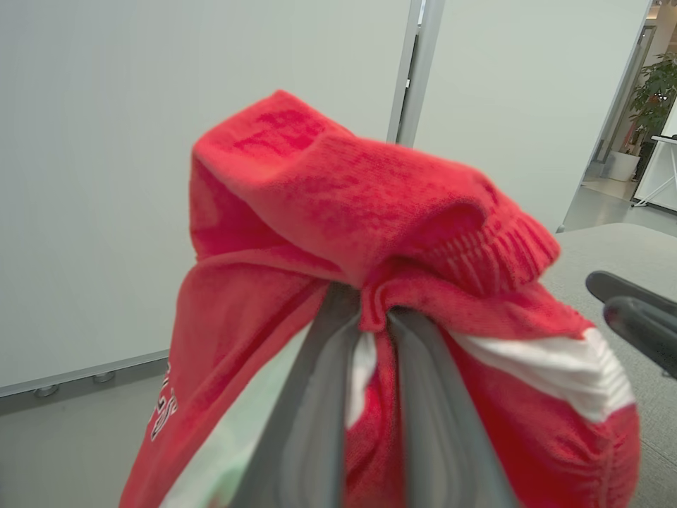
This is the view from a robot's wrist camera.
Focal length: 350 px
Tell which is farther away: the point at (107, 64) or the point at (127, 360).
A: the point at (107, 64) B: the point at (127, 360)
B
Depth check: which is nearer the camera, the point at (654, 171) or the point at (505, 162)?
A: the point at (505, 162) B: the point at (654, 171)
A
Camera-to-point at (518, 53) range?
A: 50 cm B: 90 cm C: 16 cm D: 28 cm
B
how far away is the point at (113, 150) from the camera in this shot
A: 120 cm B: 57 cm
B
